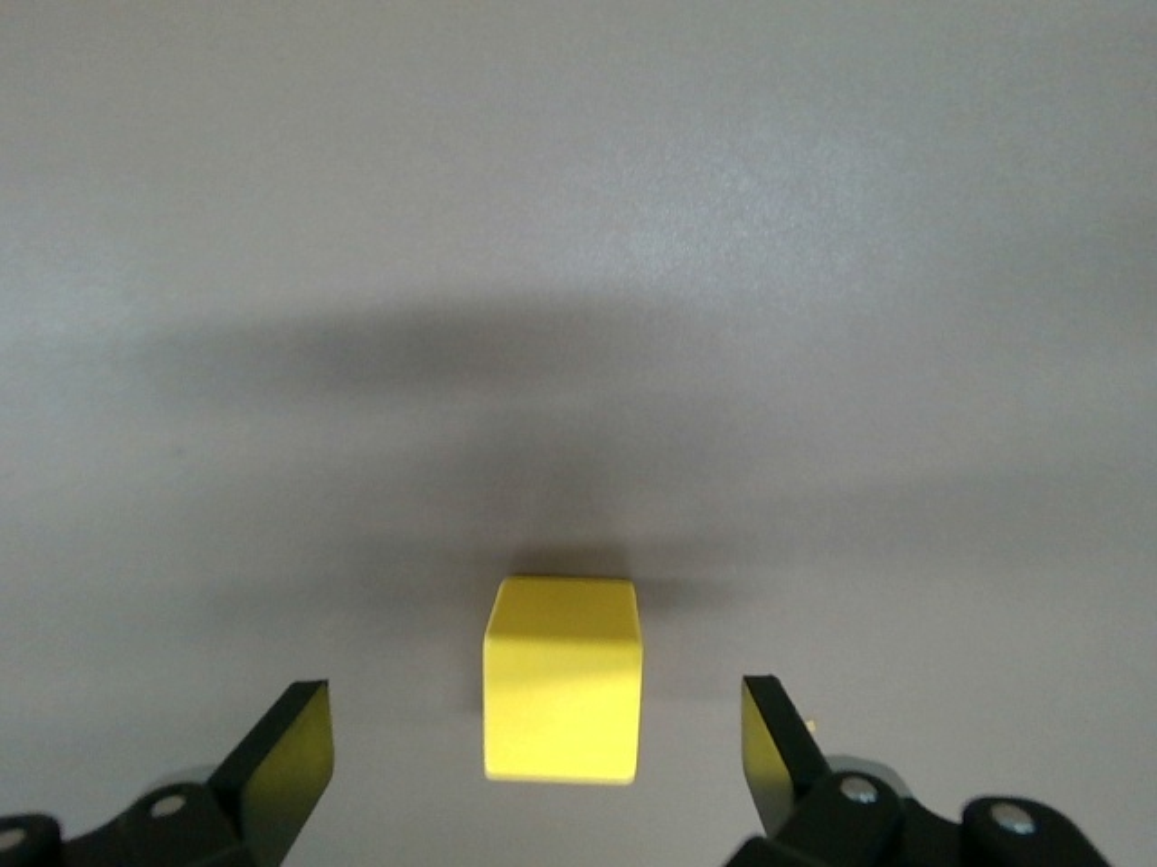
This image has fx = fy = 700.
<question>Edge to edge, how wide is the yellow block?</question>
<answer>0.048 metres.</answer>
<question>Estimate depth: the yellow block.</question>
<answer>0.214 metres.</answer>
